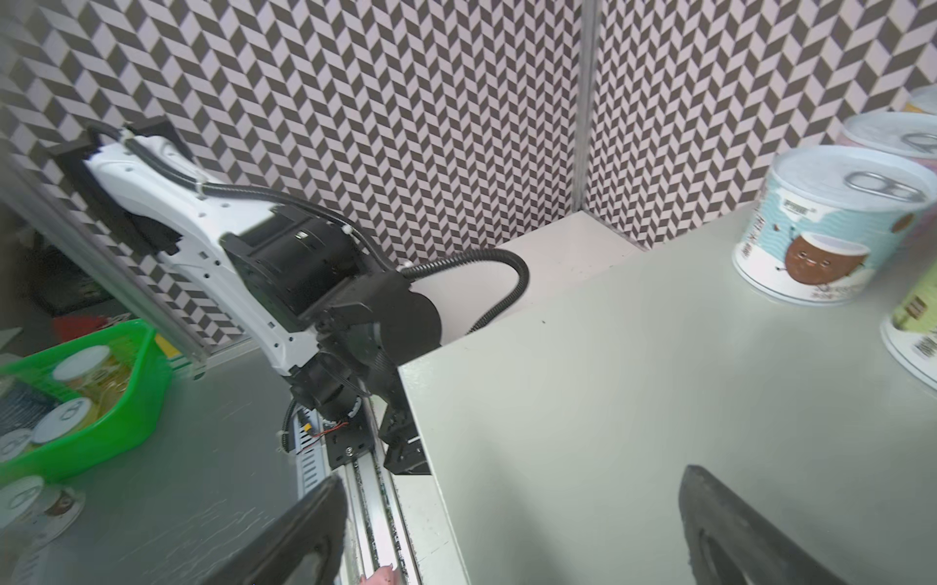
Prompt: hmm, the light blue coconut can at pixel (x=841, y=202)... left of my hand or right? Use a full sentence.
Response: Relative to the gripper, the light blue coconut can at pixel (x=841, y=202) is on the right.

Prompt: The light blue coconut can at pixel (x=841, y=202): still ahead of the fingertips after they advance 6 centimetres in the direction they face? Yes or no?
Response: yes

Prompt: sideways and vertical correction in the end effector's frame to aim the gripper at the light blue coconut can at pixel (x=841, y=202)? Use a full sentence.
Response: The sideways and vertical offset from the gripper's axis to the light blue coconut can at pixel (x=841, y=202) is 17.6 centimetres right and 5.8 centimetres up.

